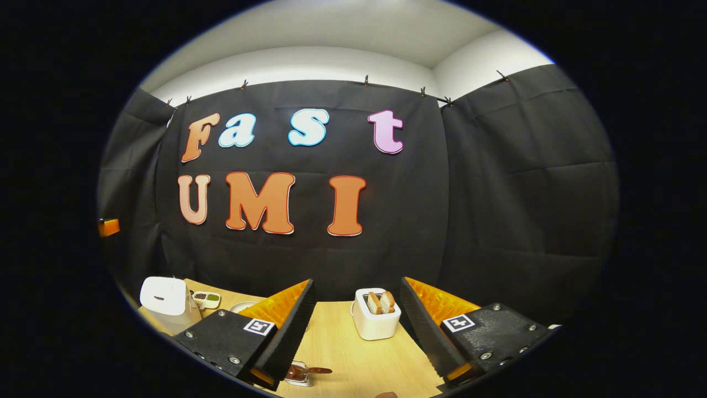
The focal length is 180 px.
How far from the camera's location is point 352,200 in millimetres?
808

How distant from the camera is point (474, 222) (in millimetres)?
681

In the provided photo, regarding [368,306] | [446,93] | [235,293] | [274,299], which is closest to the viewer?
[274,299]

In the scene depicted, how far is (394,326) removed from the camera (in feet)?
1.356

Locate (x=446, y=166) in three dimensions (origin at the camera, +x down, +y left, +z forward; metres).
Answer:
(-0.229, -0.507, 0.874)

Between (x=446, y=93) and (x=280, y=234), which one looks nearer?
(x=280, y=234)

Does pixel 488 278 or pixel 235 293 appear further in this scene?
pixel 235 293

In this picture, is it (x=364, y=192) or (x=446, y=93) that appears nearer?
(x=364, y=192)

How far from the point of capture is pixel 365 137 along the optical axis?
0.816 metres

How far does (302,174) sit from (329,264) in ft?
1.639

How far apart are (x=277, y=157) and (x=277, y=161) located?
0.063 ft

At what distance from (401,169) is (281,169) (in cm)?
58.1

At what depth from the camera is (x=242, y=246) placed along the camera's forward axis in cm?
72.6

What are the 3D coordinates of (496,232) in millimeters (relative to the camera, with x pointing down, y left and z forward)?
(141, -590, 556)

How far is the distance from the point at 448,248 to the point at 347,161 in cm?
72.2

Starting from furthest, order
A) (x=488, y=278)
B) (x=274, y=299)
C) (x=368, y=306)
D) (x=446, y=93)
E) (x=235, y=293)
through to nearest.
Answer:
1. (x=446, y=93)
2. (x=235, y=293)
3. (x=488, y=278)
4. (x=368, y=306)
5. (x=274, y=299)

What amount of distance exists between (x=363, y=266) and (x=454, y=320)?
815 mm

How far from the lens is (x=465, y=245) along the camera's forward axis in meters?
0.703

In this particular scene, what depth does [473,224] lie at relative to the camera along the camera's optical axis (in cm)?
68.4

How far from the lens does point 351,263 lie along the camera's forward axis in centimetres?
81.4

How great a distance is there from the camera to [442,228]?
87.0 centimetres

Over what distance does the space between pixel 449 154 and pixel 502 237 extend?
60.3cm

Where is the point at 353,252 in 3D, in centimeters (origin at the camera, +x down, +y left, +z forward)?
(27.3, 1.0, 81.6)
